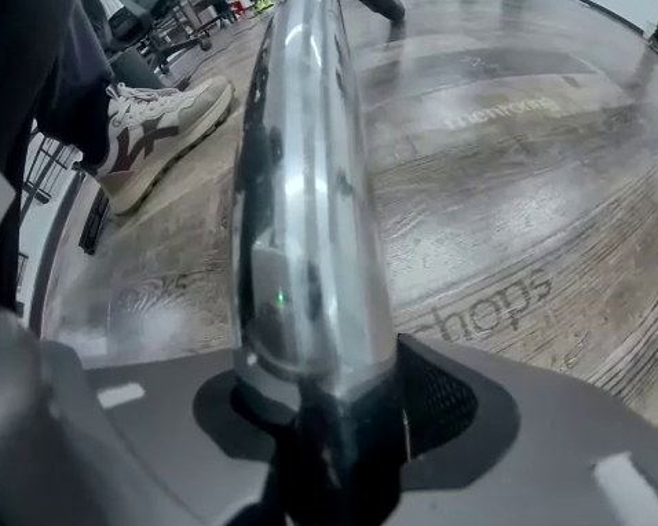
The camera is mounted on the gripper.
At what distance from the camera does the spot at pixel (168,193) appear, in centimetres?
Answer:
Around 25cm
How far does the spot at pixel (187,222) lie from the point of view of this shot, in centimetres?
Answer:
Around 21cm
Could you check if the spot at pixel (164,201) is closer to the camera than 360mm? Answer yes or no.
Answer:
Yes
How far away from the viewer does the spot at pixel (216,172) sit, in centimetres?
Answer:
Around 22cm
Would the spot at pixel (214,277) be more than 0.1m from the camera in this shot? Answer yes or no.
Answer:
Yes
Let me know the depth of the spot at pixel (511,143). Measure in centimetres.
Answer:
Around 10cm
